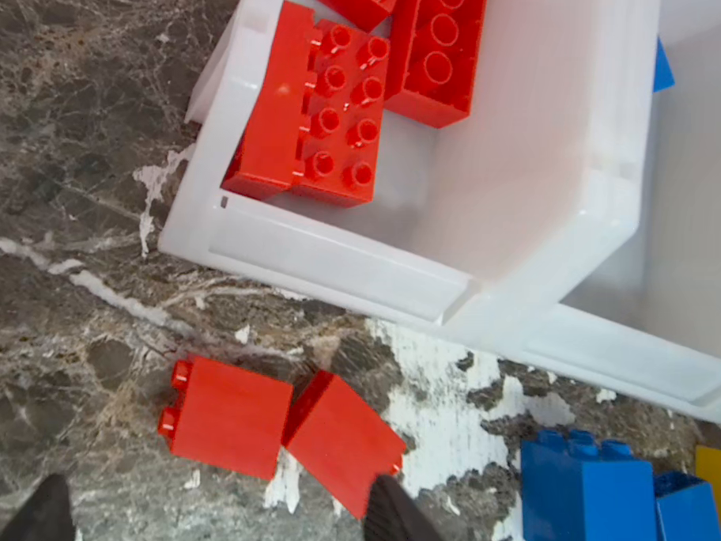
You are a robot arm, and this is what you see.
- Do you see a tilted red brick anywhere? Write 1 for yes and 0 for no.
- 1
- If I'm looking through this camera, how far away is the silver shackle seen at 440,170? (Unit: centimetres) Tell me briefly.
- I can't find the silver shackle in this picture.
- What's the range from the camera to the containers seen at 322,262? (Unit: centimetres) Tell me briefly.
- It's about 18.2 centimeters away.
